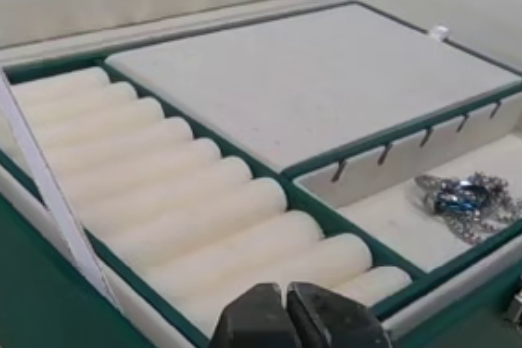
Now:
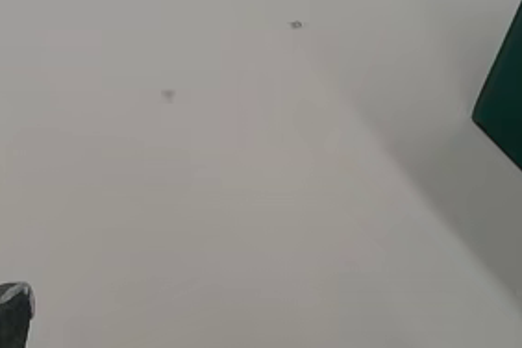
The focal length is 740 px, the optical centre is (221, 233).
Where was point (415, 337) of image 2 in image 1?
out of view
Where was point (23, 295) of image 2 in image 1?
on the gripper
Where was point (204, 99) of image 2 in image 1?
out of view
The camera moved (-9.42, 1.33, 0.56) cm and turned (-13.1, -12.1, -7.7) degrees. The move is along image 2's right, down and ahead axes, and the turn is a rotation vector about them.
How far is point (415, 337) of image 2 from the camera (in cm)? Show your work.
In image 1: out of view, so can't triangulate
Depth by eye ≈ 18.2 cm
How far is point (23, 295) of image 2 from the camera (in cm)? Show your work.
In image 1: it moves with the camera, so can't triangulate
Depth by eye ≈ 9.8 cm
